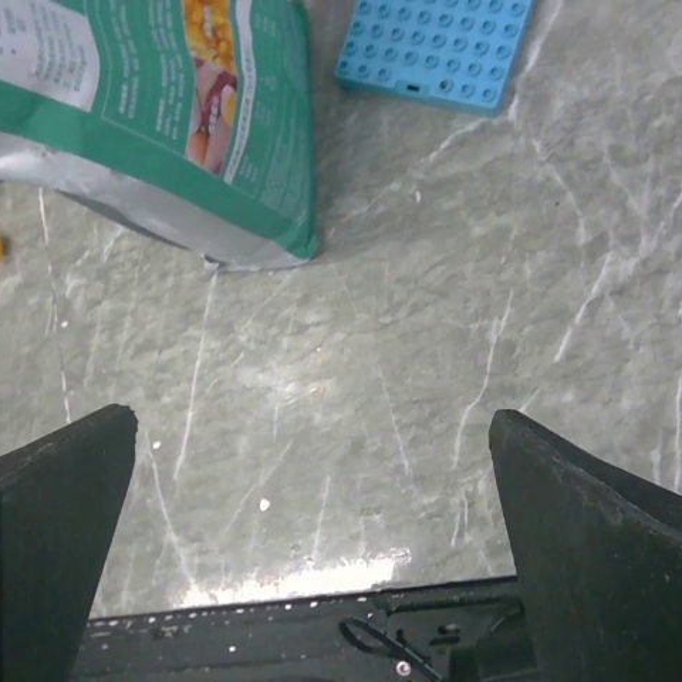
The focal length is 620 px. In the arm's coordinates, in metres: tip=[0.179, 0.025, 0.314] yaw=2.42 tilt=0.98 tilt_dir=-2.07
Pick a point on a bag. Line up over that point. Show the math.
Bag: pixel (122, 103)
Going straight down, the gripper lands at: (460, 395)
Error right in the picture ~ -0.126 m
Error up in the picture ~ 0.137 m
Picture right, in the arm's axes = (cos(yaw), sin(yaw)) = (cos(2.42), sin(2.42)) = (-0.751, 0.661)
Picture up, in the arm's axes = (-sin(yaw), cos(yaw)) = (-0.661, -0.751)
Move = error right * picture right + error up * picture up = -0.126 * (-0.751, 0.661) + 0.137 * (-0.661, -0.751) = (0.004, -0.186) m
New position = tip + move = (0.179, 0.025) + (0.004, -0.186) = (0.183, -0.161) m
Distance to move = sqrt(0.004**2 + (-0.186)**2) = 0.186 m
Lined up before moving (within 0.02 m)? 0.186 >= 0.02, so no
